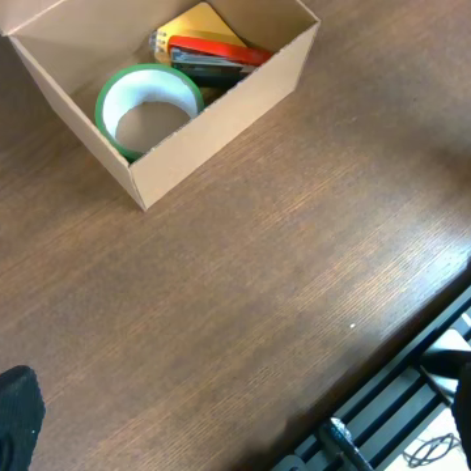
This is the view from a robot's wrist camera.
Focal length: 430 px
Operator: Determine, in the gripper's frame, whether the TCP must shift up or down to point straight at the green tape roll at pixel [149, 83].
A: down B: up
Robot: B: up
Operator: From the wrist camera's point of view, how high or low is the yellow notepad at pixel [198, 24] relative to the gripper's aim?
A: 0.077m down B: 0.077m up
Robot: B: 0.077m up
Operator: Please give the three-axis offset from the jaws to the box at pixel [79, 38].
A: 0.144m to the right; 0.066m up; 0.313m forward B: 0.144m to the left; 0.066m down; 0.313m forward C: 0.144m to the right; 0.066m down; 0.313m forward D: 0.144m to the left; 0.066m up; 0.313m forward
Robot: D: 0.144m to the left; 0.066m up; 0.313m forward
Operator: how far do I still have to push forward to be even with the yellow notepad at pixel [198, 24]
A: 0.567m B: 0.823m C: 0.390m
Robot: C: 0.390m
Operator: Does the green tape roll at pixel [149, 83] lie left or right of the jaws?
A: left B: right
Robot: A: left
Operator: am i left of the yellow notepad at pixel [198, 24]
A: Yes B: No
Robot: B: No
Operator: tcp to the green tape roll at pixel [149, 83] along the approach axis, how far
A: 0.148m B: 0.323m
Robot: B: 0.323m
